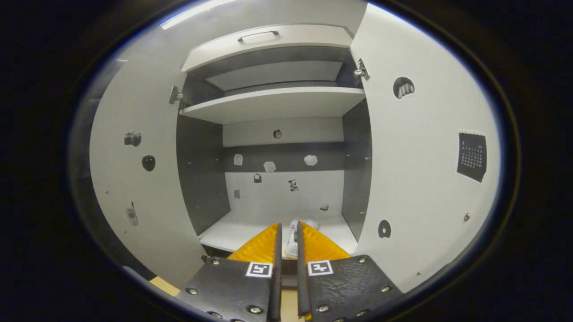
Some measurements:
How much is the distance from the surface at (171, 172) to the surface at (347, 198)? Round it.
56 centimetres
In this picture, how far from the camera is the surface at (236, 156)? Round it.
Close to 58 centimetres.
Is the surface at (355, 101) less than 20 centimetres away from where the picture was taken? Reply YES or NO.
NO.
